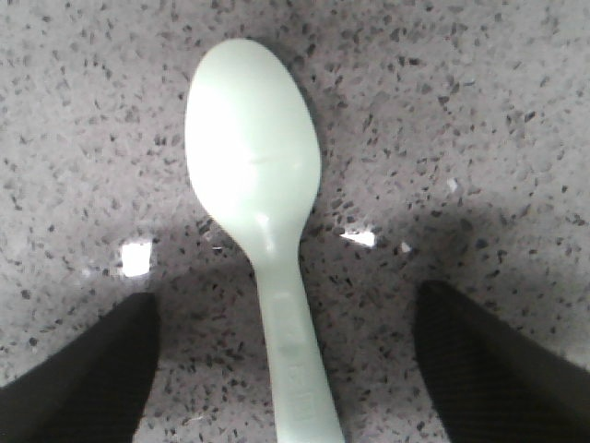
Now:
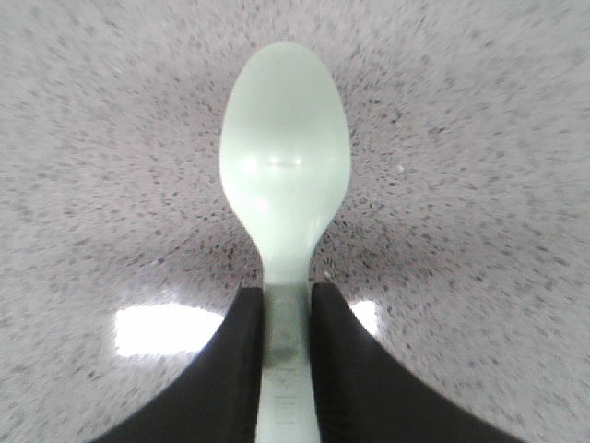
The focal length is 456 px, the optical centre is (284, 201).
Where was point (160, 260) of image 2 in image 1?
[36, 337]
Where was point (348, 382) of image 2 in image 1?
on the gripper
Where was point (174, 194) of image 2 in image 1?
[52, 226]
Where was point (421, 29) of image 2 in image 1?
out of view
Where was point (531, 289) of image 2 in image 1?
out of view
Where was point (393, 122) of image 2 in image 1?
[443, 100]
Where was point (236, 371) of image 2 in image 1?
on the gripper
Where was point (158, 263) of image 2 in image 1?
[32, 341]
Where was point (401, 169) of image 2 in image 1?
[453, 186]
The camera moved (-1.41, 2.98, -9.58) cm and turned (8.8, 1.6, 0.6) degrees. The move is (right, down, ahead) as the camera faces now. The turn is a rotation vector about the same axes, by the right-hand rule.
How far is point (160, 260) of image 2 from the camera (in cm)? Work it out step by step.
In image 1: (36, 337)
Lens distortion: small
Without the rotation = (36, 337) rotated by (-8.8, -1.6, -0.6) degrees = (5, 424)
Parallax in y = 424 - 260 = 164 px
Pixels from centre = 424 - 201 = 223 px
Depth = (focal length × move down - pixels from centre × move ahead) / parallax = (456 × 2.98 - 223 × (-9.58)) / 164 = (1358.88 - (-2136.34)) / 164 = 3495.22 / 164 = 21.3 cm
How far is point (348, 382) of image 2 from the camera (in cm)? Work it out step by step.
In image 1: it moves with the camera, so can't triangulate
Depth ≈ 7.6 cm
